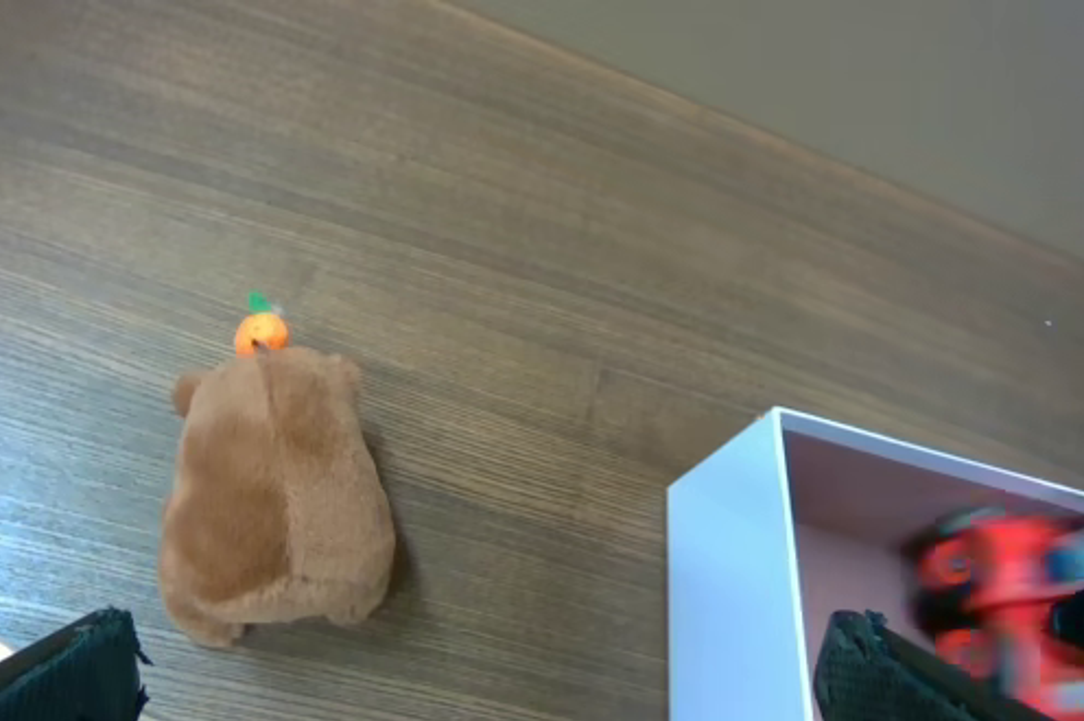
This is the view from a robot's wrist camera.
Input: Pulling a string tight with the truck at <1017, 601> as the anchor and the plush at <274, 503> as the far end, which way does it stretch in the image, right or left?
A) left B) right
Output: A
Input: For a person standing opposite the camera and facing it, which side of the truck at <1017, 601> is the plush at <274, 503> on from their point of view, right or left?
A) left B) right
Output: B
